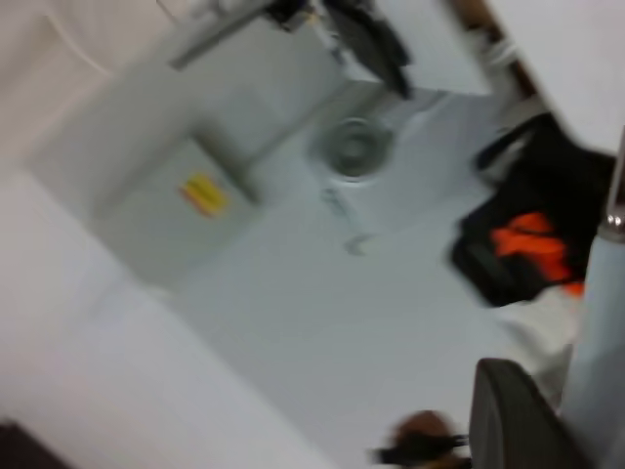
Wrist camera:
measured depth of the surface at (367, 300) ... 3.13 m.
measured depth of the surface at (341, 438) ... 3.34 m.
measured depth of the surface at (421, 383) ... 3.26 m.
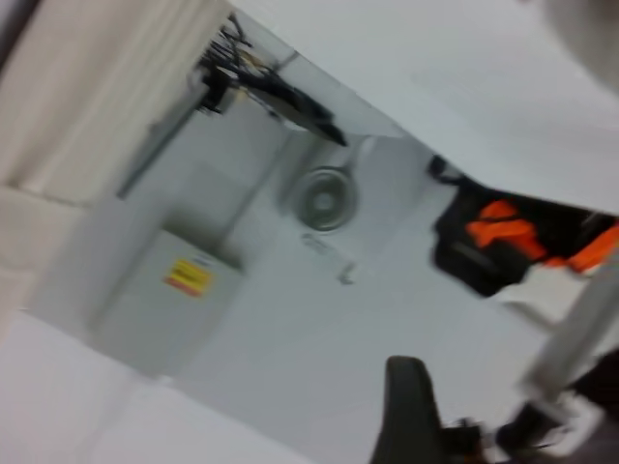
measured depth of the surface at (463, 158) ... 0.72 m.
measured depth of the surface at (144, 293) ... 2.90 m.
measured depth of the surface at (272, 383) ... 3.14 m.
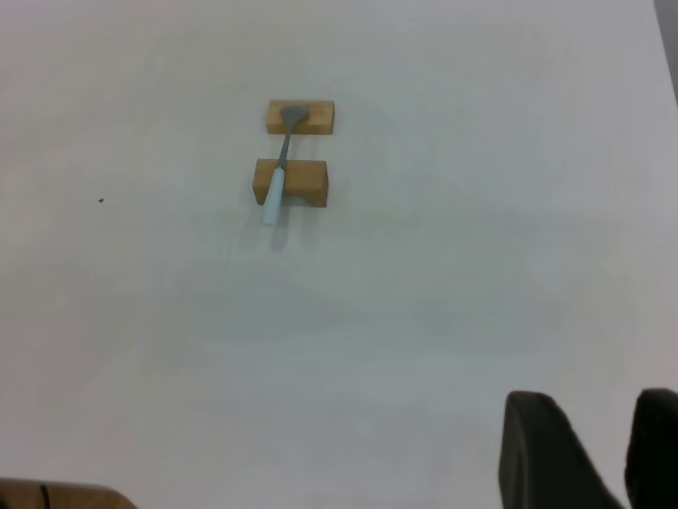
measured depth of the surface at (654, 283) ... 0.50 m.
measured depth of the surface at (146, 361) ... 0.50 m.
measured depth of the surface at (551, 70) ... 0.62 m.
